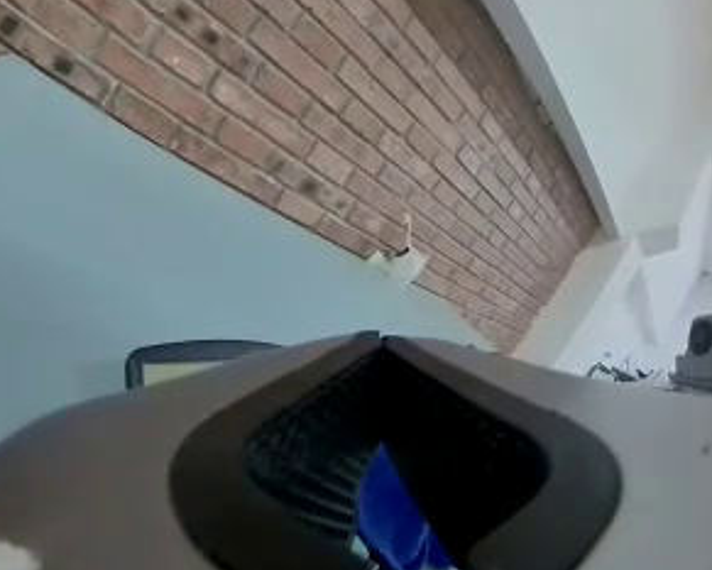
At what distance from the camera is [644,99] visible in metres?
1.03

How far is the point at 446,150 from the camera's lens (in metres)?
0.90

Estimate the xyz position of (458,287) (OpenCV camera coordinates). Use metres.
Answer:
(0.355, 0.017, 1.287)

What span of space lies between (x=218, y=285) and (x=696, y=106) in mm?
2314

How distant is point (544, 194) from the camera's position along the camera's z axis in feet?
4.17

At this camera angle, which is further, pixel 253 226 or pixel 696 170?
pixel 696 170

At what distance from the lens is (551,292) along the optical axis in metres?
1.80

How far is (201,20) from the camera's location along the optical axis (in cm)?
47.5

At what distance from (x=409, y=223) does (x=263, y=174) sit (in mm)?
437

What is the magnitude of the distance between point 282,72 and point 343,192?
306 millimetres

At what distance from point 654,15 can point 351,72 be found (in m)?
1.16

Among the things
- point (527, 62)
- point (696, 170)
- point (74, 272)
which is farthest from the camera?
point (696, 170)

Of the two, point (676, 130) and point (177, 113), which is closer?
point (177, 113)

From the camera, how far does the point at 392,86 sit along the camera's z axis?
71.3 centimetres

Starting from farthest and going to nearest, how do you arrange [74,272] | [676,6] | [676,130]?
[676,130], [676,6], [74,272]

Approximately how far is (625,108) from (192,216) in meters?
1.35

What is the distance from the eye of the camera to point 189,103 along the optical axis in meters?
0.55

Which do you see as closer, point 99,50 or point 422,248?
point 99,50

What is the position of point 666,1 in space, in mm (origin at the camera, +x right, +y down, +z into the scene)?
(1156, -936, 805)

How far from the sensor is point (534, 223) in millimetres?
1347

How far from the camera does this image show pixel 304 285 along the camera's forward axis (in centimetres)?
57.0

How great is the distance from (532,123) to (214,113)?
3.122 ft

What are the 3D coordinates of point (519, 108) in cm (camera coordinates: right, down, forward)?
(49.7, -50.4, 95.0)
